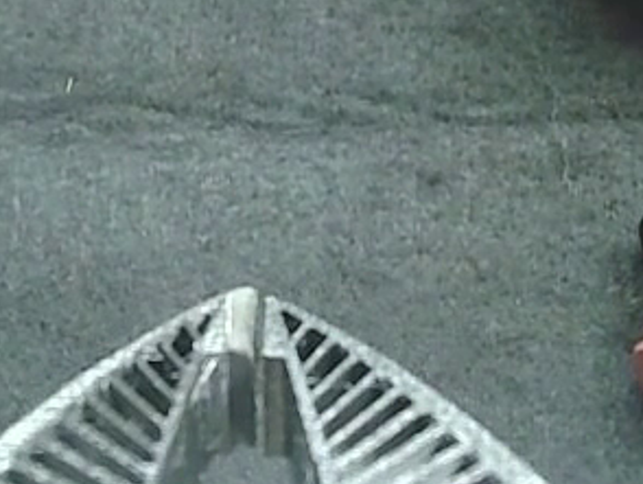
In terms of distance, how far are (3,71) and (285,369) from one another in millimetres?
109

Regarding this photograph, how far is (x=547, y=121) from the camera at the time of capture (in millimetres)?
188

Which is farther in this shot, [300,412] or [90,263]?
[90,263]

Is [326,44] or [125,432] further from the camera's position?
[326,44]

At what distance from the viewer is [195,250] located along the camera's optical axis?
17.9 cm

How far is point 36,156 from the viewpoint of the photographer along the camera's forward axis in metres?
0.187

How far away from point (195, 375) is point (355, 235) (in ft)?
0.236

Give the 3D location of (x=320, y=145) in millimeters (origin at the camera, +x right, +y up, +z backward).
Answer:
(0, 18, -187)

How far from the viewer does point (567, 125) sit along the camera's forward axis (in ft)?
0.617

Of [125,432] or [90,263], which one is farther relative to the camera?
[90,263]

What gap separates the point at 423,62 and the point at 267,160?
0.037 m

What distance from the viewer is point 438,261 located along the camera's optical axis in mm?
178

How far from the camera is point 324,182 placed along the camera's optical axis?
184mm

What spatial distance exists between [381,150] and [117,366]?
3.49 inches

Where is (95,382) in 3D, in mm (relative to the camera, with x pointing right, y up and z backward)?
(-24, -15, -108)

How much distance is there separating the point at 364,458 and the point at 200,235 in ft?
0.289

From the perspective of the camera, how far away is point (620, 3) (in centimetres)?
19.8

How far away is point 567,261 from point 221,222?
0.207 ft

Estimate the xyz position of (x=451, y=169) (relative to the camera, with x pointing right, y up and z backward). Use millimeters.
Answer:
(24, 14, -185)

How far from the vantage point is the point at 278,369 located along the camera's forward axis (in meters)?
0.116

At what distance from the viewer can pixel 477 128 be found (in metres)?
0.188
